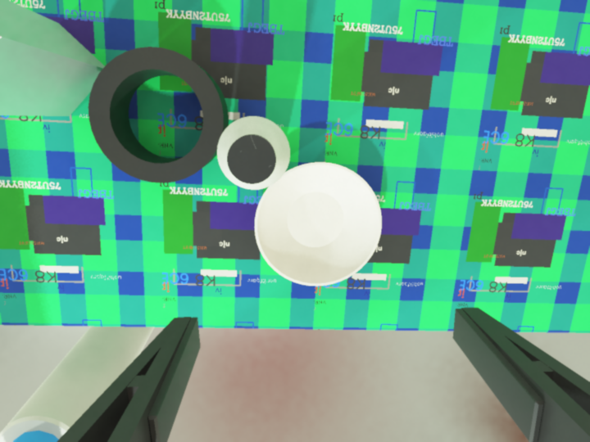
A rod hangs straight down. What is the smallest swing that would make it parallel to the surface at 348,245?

54 degrees

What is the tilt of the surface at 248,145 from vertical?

90 degrees

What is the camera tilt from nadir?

15 degrees

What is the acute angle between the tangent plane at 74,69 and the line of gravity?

0 degrees

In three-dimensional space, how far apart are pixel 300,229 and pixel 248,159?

175 millimeters

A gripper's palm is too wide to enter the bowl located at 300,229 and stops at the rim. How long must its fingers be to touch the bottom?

25 millimeters

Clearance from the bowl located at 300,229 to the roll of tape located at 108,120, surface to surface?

56 millimeters

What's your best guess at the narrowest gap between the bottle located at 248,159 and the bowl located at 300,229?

7 millimeters

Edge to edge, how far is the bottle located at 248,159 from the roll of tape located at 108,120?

4 millimeters

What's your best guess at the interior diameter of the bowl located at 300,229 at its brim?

117 millimeters

